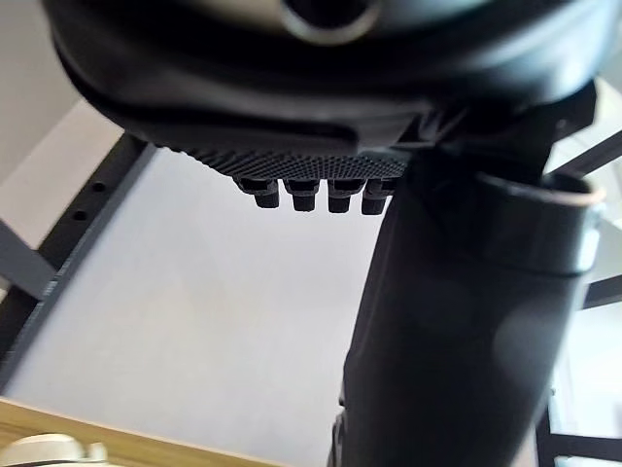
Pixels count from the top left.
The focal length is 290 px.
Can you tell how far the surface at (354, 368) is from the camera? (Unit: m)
0.067 meters
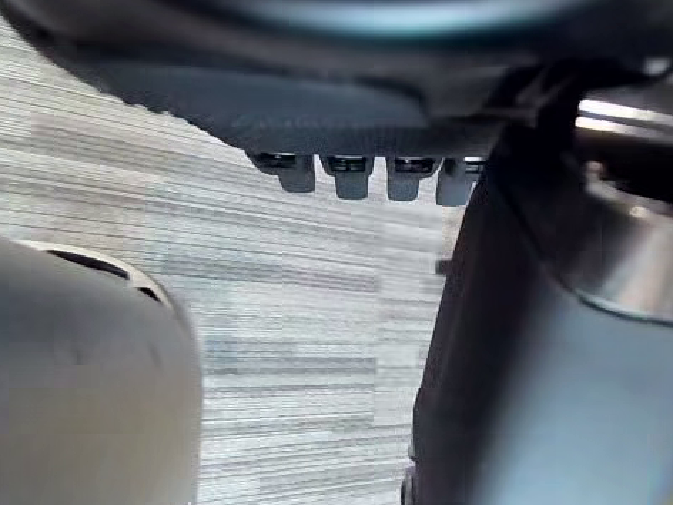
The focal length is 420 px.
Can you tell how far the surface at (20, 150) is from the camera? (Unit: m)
0.498 meters
